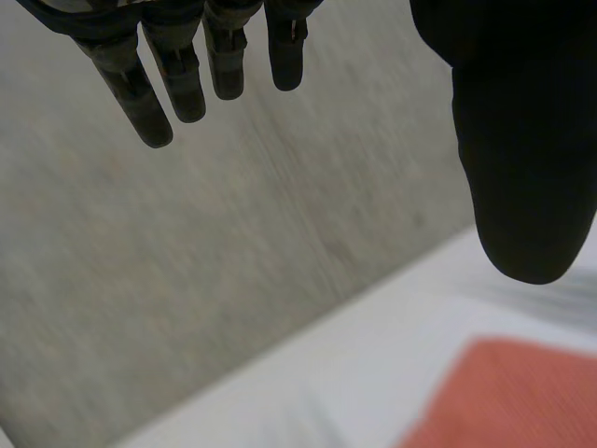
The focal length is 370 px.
pixel (14, 169) depth value:
545 mm
depth of pixel (314, 161):
673 mm
real distance pixel (314, 161) to pixel (260, 126):
115 mm
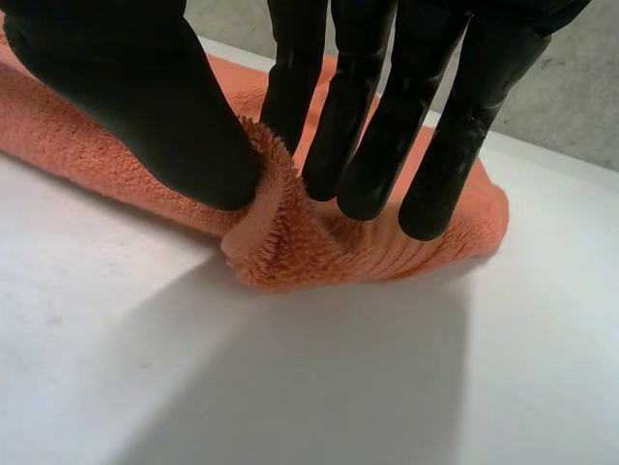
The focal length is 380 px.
pixel (527, 134) depth value:
558 mm
depth of pixel (553, 62):
514 mm
real distance pixel (215, 17) to pixel (266, 22):
107 mm
